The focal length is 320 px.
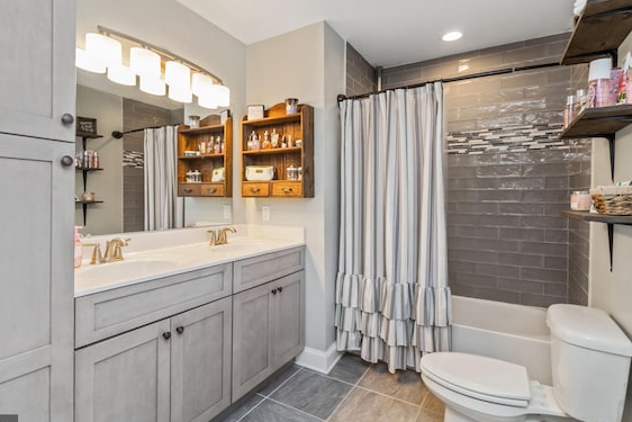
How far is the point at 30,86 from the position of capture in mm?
978

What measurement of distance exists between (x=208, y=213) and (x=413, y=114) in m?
1.68

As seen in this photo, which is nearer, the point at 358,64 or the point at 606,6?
the point at 606,6

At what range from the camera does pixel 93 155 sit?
5.62 ft

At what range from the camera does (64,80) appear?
3.47 feet

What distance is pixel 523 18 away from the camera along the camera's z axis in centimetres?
240

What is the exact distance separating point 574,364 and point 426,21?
230 centimetres

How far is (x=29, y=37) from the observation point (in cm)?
97

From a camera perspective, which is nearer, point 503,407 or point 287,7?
point 503,407

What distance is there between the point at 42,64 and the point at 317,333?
225cm

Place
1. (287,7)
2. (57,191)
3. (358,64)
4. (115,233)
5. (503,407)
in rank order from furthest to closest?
(358,64) → (287,7) → (115,233) → (503,407) → (57,191)

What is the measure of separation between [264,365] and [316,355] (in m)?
0.51

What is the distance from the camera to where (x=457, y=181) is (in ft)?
10.1

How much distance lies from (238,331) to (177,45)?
190 cm

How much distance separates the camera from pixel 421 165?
2336 millimetres

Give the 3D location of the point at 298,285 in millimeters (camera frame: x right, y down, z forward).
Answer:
(-138, 557, 2444)

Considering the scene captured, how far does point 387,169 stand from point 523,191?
1.30 meters

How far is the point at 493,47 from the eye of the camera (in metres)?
2.85

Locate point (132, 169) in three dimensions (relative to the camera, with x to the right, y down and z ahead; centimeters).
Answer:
(-113, -26, 191)

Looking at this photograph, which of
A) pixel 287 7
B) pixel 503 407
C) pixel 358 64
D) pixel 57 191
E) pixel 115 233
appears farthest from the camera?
pixel 358 64

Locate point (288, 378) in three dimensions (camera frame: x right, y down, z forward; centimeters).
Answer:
(-20, 119, 232)

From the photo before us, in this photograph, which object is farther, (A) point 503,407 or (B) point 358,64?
(B) point 358,64

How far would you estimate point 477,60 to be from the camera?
292 centimetres
